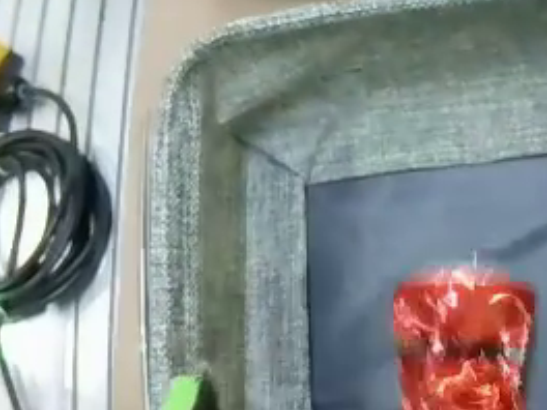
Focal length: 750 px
Pixel (471, 19) appears at a camera distance of 27 cm.
The scene depth at pixel (158, 9) is 39 cm.
Pixel (241, 106) lies at a distance from pixel (423, 116) of about 8 cm.
The estimated depth of pixel (197, 365) from the camera is 27 cm.
How much farther pixel (106, 259) is than pixel (241, 106) from the camera: 23 cm.
As the crow flies, pixel (278, 100) to pixel (158, 9) is 12 cm.
The camera's distance to pixel (278, 100) comes out to 31 cm.
